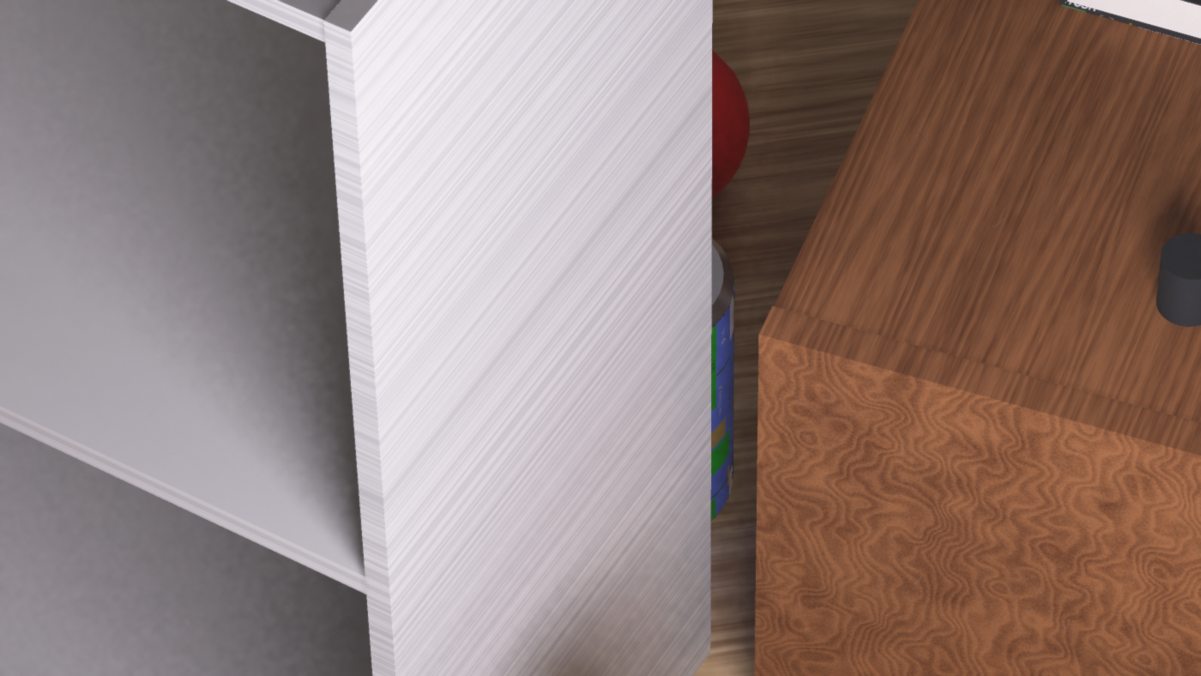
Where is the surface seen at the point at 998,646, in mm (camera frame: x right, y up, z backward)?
(142, -110, -1946)

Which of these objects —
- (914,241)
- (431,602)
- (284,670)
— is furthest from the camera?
(284,670)

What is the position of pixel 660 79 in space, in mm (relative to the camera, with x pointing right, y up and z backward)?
(20, 84, -1776)

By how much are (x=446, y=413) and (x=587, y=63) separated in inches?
4.71

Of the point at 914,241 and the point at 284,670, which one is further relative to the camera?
the point at 284,670

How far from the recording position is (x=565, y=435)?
1.83 metres

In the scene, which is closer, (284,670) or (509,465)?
(509,465)

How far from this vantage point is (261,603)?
81.14 inches

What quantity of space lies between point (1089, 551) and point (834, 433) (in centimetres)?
9.7

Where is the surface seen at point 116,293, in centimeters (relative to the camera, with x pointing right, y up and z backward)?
(-16.2, 1.5, -182.4)

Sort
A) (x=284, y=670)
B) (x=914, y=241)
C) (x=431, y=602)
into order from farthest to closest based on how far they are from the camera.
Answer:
(x=284, y=670) → (x=914, y=241) → (x=431, y=602)

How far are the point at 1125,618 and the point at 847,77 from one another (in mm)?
406

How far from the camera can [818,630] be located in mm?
1978

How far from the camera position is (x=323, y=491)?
176.7 cm

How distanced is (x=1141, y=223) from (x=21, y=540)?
18.27 inches

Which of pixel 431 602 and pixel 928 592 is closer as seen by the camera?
pixel 431 602

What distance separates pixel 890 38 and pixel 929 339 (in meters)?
0.42

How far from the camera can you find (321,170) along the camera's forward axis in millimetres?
1859

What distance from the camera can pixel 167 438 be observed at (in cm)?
178.2

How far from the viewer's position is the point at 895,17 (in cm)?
227.0

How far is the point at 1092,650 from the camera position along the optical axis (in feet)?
6.33

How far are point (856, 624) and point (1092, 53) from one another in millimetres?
222

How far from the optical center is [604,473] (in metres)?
1.87
